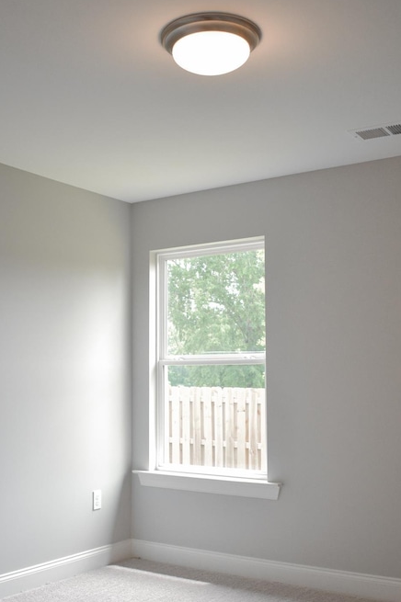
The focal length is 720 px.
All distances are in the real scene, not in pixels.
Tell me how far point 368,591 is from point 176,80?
9.72ft

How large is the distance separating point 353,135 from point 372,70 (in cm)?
82

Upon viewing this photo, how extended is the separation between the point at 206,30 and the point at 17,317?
7.54 ft

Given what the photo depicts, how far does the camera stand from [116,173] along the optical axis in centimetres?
446

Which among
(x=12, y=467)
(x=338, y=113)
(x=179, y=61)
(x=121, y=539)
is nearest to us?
(x=179, y=61)

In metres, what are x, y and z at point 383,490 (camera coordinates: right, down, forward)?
(1.04, 1.08, 4.11)

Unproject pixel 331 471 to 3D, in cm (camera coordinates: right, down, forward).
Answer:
(78, 101, 428)

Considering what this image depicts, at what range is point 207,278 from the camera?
198 inches

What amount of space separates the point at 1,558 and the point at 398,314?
8.72 feet

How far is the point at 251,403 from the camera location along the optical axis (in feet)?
15.4

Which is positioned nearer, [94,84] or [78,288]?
[94,84]

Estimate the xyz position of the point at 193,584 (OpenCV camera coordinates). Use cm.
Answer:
(-4, 171, 430)

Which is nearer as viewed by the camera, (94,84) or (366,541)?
(94,84)

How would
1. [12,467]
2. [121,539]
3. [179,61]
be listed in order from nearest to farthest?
[179,61] → [12,467] → [121,539]

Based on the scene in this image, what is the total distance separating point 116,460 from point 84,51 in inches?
119

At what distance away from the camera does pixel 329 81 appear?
3.13 metres

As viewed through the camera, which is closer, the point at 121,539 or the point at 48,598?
the point at 48,598

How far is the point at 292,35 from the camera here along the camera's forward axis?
2697mm

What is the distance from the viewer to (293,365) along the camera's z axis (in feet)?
14.7

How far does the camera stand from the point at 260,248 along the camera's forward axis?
15.7 ft

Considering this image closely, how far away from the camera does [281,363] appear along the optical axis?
14.8 ft

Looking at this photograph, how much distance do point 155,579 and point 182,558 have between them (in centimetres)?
39

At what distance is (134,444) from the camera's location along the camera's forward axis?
5122 millimetres
